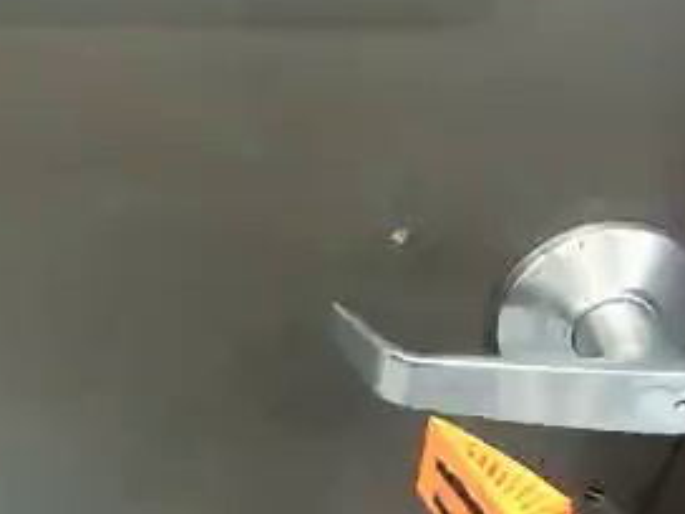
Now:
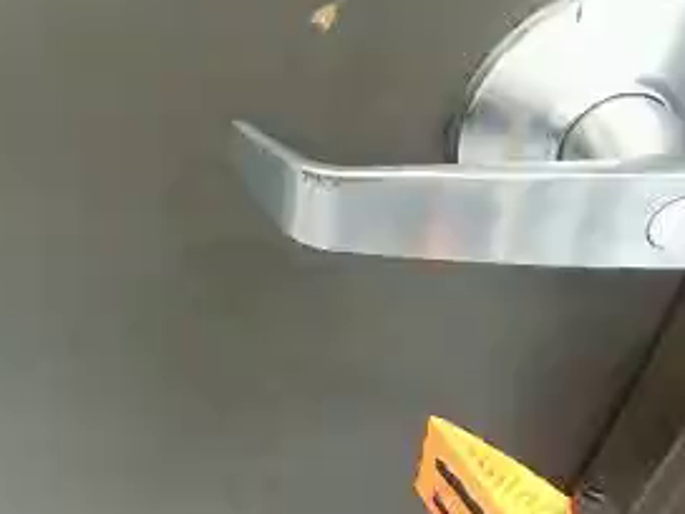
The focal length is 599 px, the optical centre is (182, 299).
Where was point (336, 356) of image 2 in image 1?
[403, 471]
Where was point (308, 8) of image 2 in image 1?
[384, 230]
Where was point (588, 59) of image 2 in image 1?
[591, 273]
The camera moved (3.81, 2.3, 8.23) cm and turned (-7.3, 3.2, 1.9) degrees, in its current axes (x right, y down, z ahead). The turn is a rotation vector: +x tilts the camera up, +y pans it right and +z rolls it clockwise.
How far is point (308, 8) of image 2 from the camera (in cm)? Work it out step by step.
Same point in image 1: (384, 230)
Lens distortion: small
With the camera's turn undone = (384, 230) rotated by (7.3, -3.2, -1.9) degrees = (348, 147)
Parallax in y = 147 - 8 = 139 px
Pixels from centre = 147 - 299 = -152 px
Depth = (focal length · move down - pixels from centre · move ahead) / parallax = (599 · 2.3 - (-152) · 8.23) / 139 = (1377.7 - (-1250.96)) / 139 = 2628.66 / 139 = 18.9 cm
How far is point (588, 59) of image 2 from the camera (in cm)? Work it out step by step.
Same point in image 1: (591, 273)
Lens distortion: small
With the camera's turn undone = (591, 273) rotated by (7.3, -3.2, -1.9) degrees = (547, 185)
Parallax in y = 185 - 59 = 126 px
Pixels from centre = 185 - 299 = -114 px
Depth = (focal length · move down - pixels from centre · move ahead) / parallax = (599 · 2.3 - (-114) · 8.23) / 126 = (1377.7 - (-938.22)) / 126 = 2315.92 / 126 = 18.4 cm
